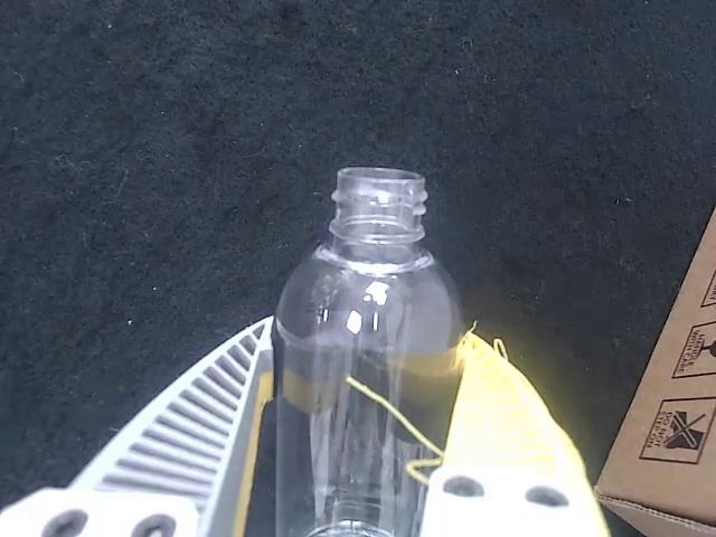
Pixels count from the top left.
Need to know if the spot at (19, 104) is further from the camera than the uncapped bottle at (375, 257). yes
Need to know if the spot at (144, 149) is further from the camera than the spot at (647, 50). no
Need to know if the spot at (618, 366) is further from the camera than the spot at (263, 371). yes
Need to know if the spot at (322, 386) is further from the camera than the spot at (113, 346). no
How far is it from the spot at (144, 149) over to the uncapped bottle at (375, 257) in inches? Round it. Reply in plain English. The distance from the spot at (144, 149) to the uncapped bottle at (375, 257) is 4 inches.
